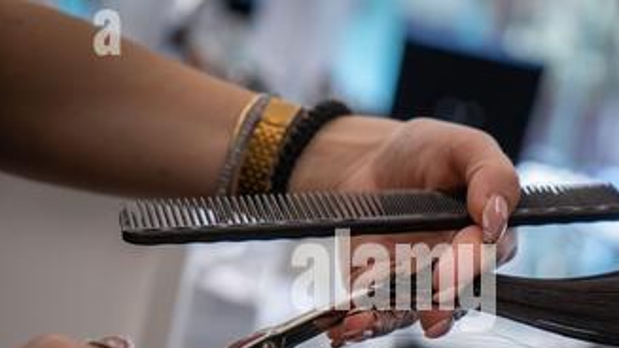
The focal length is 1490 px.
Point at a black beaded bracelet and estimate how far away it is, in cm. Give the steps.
Pixel: (303, 139)
Edges: (271, 190), (332, 101)
Span in the image = sqrt((332 - 271)^2 + (190 - 101)^2) = 108 px
Physical span: about 4.5 cm
Distance from the camera = focal length * physical span / span in the image = 1490 * 4.5 / 108 = 62.1 cm
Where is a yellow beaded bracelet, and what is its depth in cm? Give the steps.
Pixel: (265, 146)
Edges: (245, 193), (284, 101)
Span in the image = sqrt((284 - 245)^2 + (193 - 101)^2) = 100 px
Physical span: about 4.2 cm
Distance from the camera = focal length * physical span / span in the image = 1490 * 4.2 / 100 = 62.6 cm
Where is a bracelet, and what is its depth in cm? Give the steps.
Pixel: (241, 142)
Edges: (220, 193), (258, 95)
Span in the image = sqrt((258 - 220)^2 + (193 - 95)^2) = 105 px
Physical span: about 4.4 cm
Distance from the camera = focal length * physical span / span in the image = 1490 * 4.4 / 105 = 62.4 cm
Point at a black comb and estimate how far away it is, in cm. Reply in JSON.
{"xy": [351, 214], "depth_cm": 49.5}
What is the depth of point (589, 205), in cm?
52.9
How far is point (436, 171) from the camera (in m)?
0.583
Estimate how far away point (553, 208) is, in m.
0.526
